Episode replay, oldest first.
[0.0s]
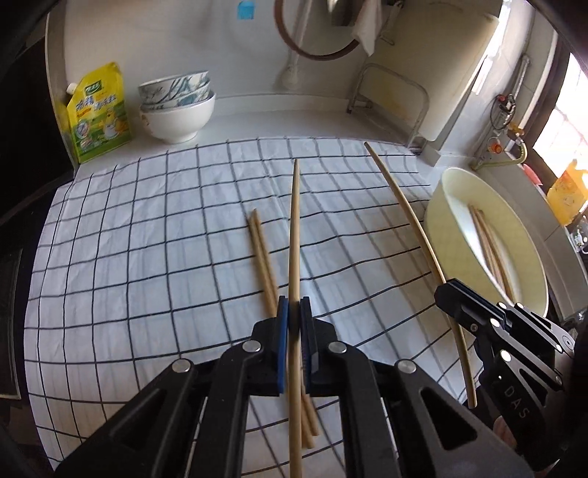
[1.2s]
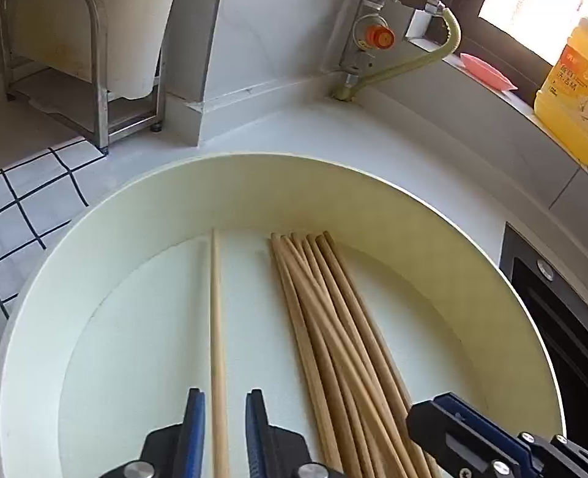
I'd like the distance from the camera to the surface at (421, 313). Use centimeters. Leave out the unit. 25.4
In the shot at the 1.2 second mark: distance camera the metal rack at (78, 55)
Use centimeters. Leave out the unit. 25.8
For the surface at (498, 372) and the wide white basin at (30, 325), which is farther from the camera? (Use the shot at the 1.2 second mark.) surface at (498, 372)
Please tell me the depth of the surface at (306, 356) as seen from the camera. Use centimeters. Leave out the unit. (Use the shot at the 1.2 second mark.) 19.7
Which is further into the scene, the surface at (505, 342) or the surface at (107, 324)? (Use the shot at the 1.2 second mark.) surface at (505, 342)
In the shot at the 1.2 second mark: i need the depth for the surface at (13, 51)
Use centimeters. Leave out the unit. 31.1
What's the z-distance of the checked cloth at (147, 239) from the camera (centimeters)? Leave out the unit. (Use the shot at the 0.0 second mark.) 20.9
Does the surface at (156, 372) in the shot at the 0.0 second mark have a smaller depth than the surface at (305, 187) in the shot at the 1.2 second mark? Yep.
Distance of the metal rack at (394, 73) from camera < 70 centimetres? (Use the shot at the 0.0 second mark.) Yep.
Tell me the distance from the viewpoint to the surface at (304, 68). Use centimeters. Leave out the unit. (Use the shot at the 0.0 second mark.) 39.1
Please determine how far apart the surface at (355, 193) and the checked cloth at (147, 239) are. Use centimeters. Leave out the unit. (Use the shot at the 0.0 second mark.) 27.9
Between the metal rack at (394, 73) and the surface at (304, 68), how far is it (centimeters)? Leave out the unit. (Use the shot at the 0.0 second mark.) 20.7
